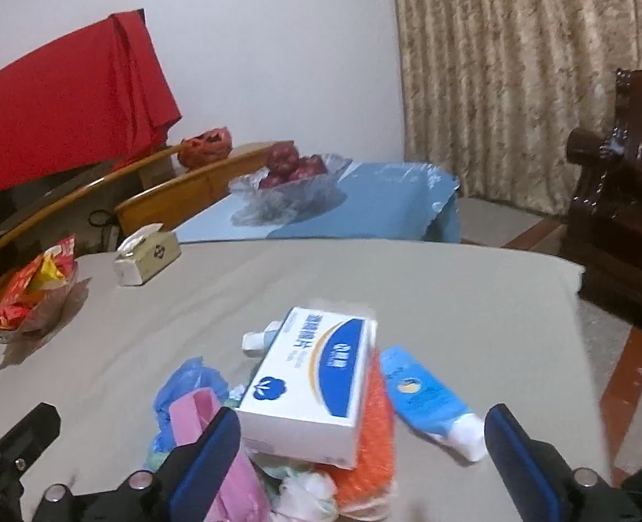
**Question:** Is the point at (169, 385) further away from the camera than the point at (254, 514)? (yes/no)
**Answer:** Yes.

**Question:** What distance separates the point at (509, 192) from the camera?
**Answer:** Around 6 feet.

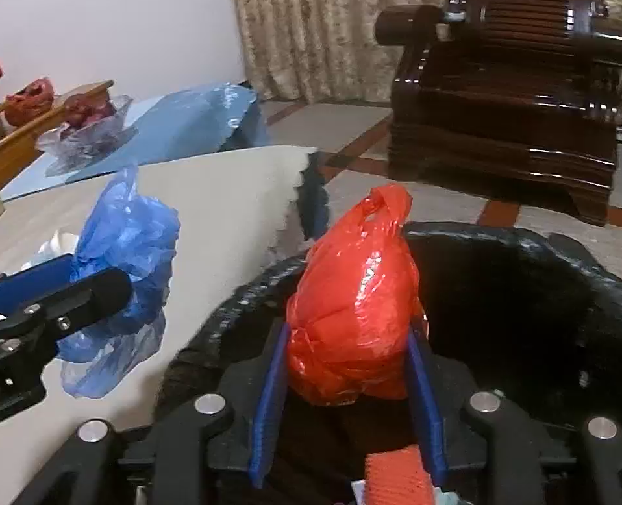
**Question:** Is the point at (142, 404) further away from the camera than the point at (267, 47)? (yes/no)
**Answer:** No.

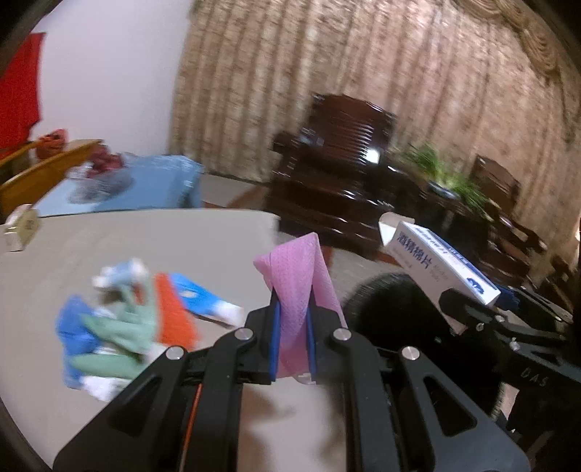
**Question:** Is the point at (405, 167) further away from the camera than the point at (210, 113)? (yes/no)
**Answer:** No.

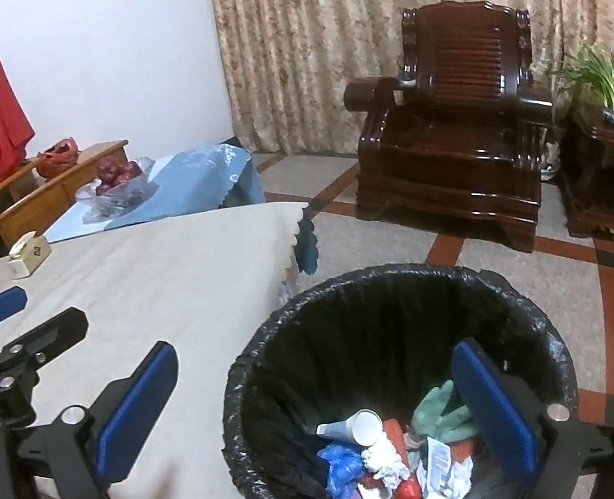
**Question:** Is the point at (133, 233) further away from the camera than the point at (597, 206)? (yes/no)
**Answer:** No.

